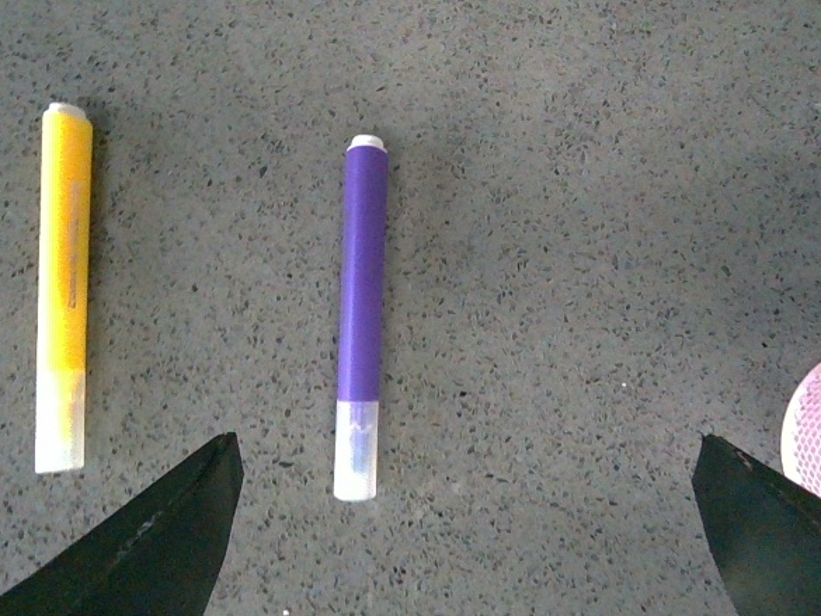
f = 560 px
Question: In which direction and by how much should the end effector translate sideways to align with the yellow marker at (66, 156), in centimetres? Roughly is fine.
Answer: 13 centimetres to the left.

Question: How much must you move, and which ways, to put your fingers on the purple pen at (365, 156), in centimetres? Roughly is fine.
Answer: To get to the purple pen: 3 centimetres to the left, 3 centimetres up and 13 centimetres forward.

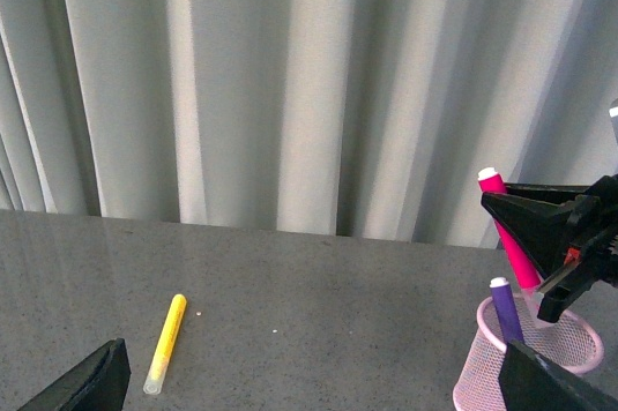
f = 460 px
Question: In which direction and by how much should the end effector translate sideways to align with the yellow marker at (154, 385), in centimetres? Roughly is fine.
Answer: 11 centimetres to the left.

